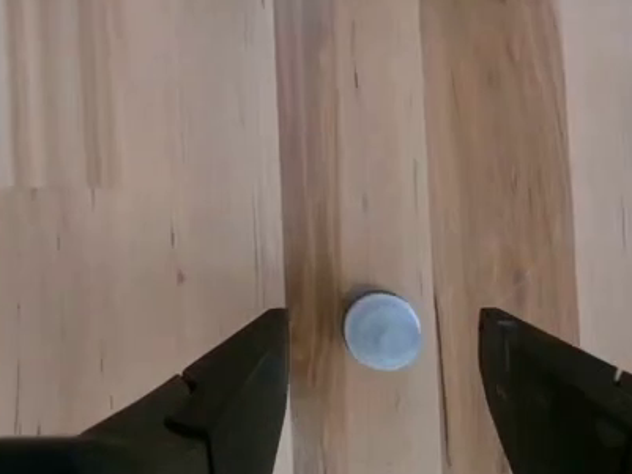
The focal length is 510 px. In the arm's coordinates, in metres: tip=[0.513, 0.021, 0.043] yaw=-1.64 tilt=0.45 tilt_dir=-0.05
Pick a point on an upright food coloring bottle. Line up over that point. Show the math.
Upright food coloring bottle: at (383, 334)
Going straight down, the gripper lands at: (376, 318)
Offset right in the picture ≈ 0.002 m
Offset up in the picture ≈ -0.005 m
Picture right, in the arm's axes = (cos(yaw), sin(yaw)) = (cos(-1.64), sin(-1.64)) = (-0.069, -0.998)
Picture up, in the arm's axes = (-sin(yaw), cos(yaw)) = (0.998, -0.069)
Move = offset right × picture right + offset up × picture up = 0.002 × (-0.069, -0.998) + (-0.005) × (0.998, -0.069) = (-0.005, -0.002) m
Goal = tip + move = (0.513, 0.021) + (-0.005, -0.002) = (0.508, 0.019) m
Length of the move = √((-0.005)² + (-0.002)²) = 0.005 m
Lined up before the move (within 0.02 m)? 0.005 < 0.02, so yes
